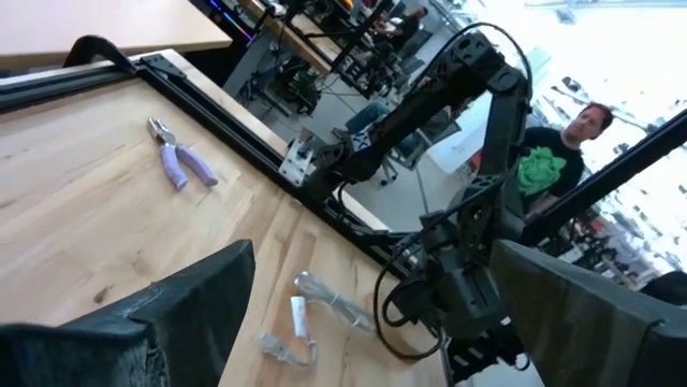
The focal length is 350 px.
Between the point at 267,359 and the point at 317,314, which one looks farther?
the point at 317,314

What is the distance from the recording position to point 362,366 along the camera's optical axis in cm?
48.1

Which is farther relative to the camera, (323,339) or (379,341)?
(379,341)

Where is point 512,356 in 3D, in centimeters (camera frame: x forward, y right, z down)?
(80.5, 38.9, 37.3)

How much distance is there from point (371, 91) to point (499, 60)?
275.8cm

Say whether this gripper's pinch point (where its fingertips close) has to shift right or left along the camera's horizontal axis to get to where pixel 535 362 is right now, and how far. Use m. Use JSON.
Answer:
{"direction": "right", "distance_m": 0.038}

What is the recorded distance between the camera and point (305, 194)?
0.666 m

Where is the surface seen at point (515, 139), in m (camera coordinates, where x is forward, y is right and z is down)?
(0.436, 0.214, -0.072)

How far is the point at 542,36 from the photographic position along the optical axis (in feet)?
14.963

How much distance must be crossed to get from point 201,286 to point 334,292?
1.443 ft

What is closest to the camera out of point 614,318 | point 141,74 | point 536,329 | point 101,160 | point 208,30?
point 614,318

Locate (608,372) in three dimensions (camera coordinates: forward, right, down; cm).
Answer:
(6.7, 5.1, 3.4)

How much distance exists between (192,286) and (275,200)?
0.543 metres

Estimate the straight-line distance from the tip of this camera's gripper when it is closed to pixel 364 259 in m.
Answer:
0.585

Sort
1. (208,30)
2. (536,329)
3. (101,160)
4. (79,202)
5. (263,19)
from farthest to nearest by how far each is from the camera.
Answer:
(263,19)
(208,30)
(101,160)
(79,202)
(536,329)

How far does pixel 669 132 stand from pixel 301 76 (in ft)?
9.077

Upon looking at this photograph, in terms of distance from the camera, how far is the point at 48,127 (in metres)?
0.398

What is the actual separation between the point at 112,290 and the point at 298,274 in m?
0.228

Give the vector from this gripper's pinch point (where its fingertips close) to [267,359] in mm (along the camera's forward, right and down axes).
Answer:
(278, -97, 163)

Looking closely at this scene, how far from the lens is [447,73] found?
1.728 feet

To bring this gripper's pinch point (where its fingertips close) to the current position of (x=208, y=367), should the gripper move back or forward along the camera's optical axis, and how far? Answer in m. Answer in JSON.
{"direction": "back", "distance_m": 0.034}

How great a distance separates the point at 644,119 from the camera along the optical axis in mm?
3958

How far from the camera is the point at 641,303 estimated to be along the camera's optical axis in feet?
0.226

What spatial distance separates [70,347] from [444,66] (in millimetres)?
569

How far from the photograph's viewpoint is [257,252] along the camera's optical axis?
1.615ft

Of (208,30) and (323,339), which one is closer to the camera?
(323,339)

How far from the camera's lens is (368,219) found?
2.647 ft
